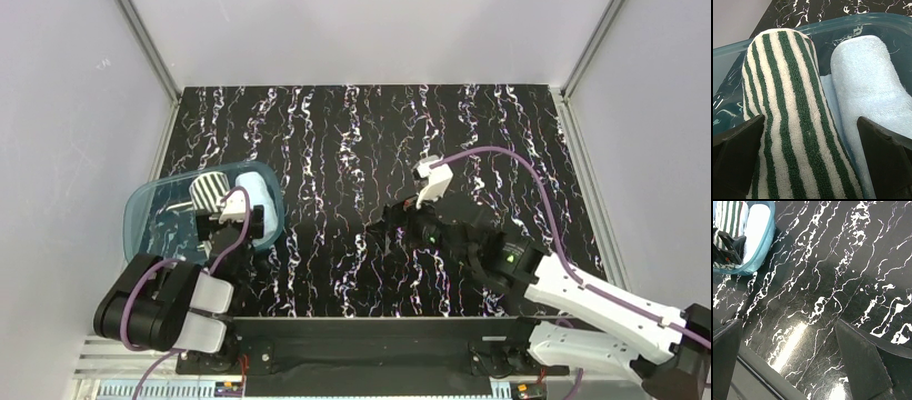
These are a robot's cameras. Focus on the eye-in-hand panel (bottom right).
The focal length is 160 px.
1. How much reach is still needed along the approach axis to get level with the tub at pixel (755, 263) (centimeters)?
26 cm.
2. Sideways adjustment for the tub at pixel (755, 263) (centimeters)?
Left 9 cm.
